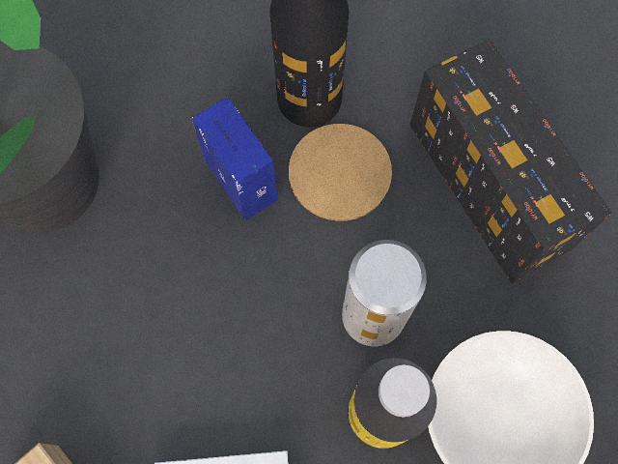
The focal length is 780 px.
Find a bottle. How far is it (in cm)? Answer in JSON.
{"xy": [391, 403], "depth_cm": 47.0}
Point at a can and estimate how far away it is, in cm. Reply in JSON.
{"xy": [382, 291], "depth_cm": 52.5}
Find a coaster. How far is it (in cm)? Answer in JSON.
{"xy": [340, 172], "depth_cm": 69.2}
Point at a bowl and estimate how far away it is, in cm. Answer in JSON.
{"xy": [510, 403], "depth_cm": 62.9}
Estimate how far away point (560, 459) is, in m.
0.601
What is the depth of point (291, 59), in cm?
60.5
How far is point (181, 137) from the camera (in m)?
0.708
